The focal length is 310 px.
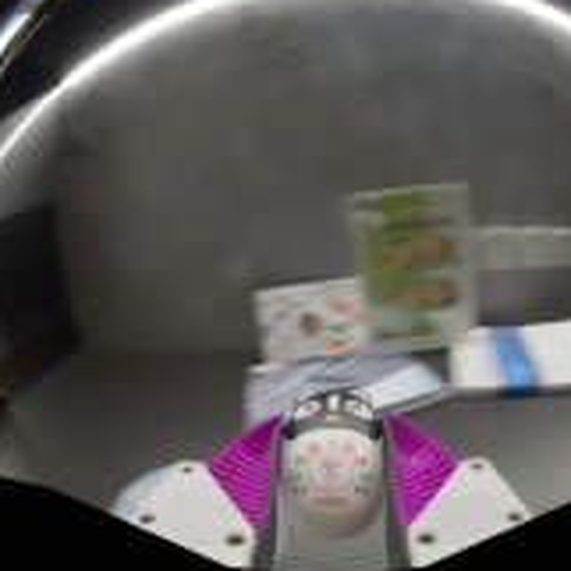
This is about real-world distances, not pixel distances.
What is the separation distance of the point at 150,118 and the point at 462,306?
0.834 m

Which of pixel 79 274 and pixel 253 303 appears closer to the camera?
pixel 253 303

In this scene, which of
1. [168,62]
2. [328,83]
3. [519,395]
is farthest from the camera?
[168,62]

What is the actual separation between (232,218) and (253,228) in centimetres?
5.4

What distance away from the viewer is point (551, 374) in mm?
349

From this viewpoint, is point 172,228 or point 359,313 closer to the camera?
point 359,313

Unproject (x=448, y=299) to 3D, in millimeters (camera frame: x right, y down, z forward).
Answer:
(306, 25, 528)

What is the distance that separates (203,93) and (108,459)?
752 millimetres

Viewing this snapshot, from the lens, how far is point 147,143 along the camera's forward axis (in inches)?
25.94

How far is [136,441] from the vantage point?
1.391 feet

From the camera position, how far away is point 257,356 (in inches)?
26.69

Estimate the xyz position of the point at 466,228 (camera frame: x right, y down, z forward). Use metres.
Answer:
(0.323, -0.107, 0.487)

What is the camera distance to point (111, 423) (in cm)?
47.3

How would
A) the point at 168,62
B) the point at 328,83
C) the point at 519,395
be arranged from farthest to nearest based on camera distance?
the point at 168,62
the point at 328,83
the point at 519,395

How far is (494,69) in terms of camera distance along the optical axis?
0.436 metres

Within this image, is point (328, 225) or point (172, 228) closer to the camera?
point (328, 225)

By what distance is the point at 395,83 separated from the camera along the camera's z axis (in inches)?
20.09

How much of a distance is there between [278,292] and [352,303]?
15.5cm

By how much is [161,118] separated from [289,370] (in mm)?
655

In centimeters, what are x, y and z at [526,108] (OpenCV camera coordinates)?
(51.9, -41.5, 44.2)

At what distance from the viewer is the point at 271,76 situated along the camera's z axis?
561mm

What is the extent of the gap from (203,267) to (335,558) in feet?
2.041

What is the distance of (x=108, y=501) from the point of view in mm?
283
